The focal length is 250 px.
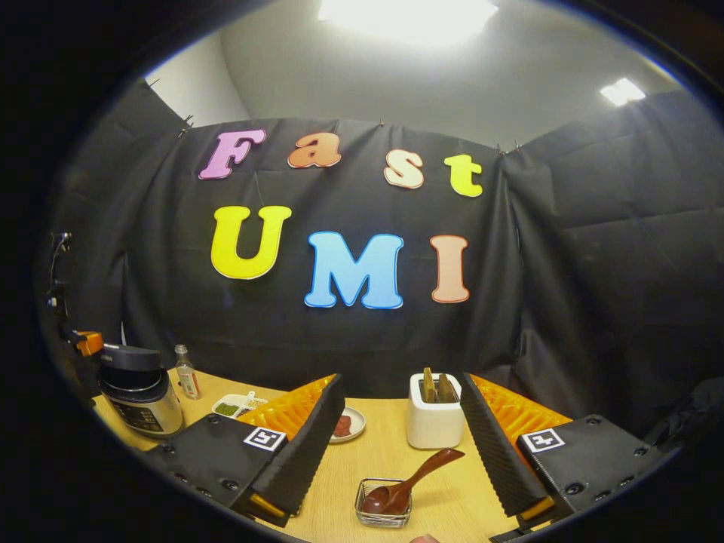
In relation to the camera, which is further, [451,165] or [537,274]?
[451,165]

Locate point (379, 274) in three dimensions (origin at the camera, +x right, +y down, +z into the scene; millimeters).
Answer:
(71, 16, 973)

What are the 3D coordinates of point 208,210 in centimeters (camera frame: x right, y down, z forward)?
(-72.3, -31.6, 91.8)

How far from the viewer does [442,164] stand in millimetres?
1129

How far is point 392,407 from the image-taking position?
2.137 ft

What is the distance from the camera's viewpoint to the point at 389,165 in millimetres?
1077

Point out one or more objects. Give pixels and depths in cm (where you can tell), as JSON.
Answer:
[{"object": "rice cooker", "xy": [141, 400]}, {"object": "small clear holder", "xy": [382, 513]}, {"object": "white holder", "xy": [434, 422], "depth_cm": 40.3}, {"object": "wooden spoon", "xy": [411, 482]}, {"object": "wooden table", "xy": [388, 459], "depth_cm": 38.0}, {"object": "small bottle", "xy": [185, 373]}]

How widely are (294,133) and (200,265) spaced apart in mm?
863

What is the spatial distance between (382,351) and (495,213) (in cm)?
93.9

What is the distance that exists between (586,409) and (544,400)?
0.215m

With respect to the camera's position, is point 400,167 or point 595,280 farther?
point 400,167

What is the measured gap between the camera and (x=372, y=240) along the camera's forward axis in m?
0.997

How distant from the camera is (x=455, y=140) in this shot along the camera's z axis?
1185 mm

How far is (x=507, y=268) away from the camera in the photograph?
38.33 inches

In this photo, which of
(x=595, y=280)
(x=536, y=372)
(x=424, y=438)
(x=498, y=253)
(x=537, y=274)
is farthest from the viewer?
(x=498, y=253)

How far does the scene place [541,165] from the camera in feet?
2.802

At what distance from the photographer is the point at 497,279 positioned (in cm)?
98.5

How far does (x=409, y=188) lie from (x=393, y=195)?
9.8cm
